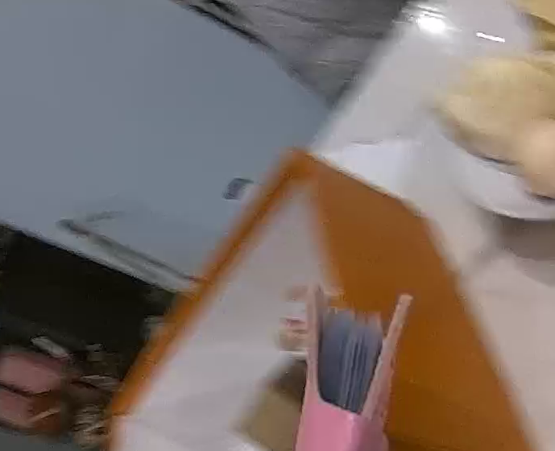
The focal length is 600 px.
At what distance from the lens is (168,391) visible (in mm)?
485

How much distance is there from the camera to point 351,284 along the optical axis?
27.3 cm

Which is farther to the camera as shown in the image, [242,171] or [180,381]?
[242,171]

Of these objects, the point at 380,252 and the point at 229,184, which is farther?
the point at 229,184

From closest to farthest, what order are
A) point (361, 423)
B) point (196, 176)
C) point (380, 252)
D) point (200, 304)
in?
point (361, 423) < point (380, 252) < point (200, 304) < point (196, 176)

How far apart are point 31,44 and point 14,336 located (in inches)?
66.31

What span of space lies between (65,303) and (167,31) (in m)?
1.867

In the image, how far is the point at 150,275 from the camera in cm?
208.0

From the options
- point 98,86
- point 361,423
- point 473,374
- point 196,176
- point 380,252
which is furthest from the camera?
point 196,176

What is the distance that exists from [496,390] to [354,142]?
334 mm

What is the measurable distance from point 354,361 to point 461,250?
0.274m

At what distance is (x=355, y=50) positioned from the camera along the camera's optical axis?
0.950 meters

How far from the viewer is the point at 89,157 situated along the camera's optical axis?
1.919 m

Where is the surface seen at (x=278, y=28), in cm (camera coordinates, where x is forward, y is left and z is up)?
(97.7, 0.4, 33.1)

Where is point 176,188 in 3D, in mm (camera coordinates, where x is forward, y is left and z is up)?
(2028, 341, 128)

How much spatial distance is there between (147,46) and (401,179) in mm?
1523

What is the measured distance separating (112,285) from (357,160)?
319.2 centimetres

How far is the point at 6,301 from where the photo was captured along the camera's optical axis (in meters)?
2.909

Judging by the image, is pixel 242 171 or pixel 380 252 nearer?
pixel 380 252

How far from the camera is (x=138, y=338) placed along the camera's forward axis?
10.613 ft

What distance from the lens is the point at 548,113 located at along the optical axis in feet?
0.981

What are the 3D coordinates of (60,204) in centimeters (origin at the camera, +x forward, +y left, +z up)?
(196.5, 73.2, 9.1)

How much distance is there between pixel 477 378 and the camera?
28.0 cm
